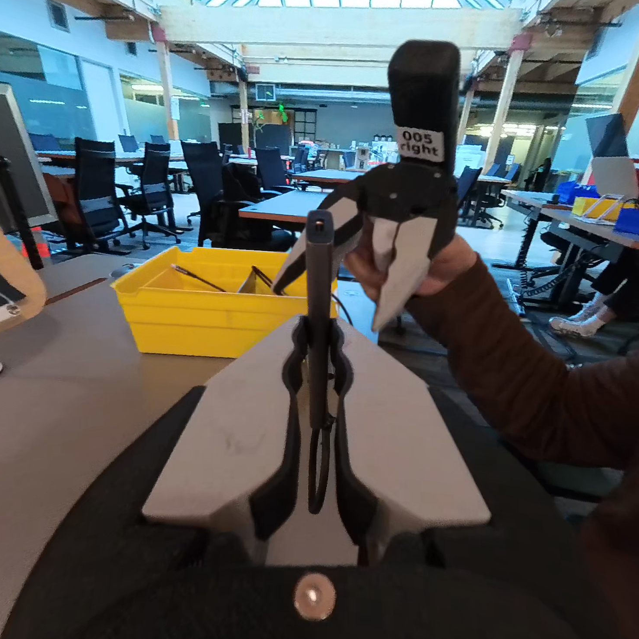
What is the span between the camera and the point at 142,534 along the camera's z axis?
0.058m

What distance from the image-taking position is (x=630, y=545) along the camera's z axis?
242 millimetres

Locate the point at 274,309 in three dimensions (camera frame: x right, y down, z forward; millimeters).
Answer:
(-56, -10, 443)

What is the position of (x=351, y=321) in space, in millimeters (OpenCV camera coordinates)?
(56, 7, 625)

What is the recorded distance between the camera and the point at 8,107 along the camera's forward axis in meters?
0.866

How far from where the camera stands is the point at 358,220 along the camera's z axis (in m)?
0.283

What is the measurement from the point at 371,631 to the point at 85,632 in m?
0.038

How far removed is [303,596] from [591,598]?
0.044m

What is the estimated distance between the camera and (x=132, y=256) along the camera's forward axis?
11.705ft

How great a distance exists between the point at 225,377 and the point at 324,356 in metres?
0.051

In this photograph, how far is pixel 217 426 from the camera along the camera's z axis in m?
0.080

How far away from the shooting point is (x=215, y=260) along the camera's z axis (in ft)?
2.067

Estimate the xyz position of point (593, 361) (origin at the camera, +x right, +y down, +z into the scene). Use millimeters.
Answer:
(1664, 265, 2119)

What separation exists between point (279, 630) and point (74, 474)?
13.76 inches

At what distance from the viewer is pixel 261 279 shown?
2.017 ft

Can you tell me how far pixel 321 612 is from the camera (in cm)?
4.7

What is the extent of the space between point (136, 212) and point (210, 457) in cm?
430.9
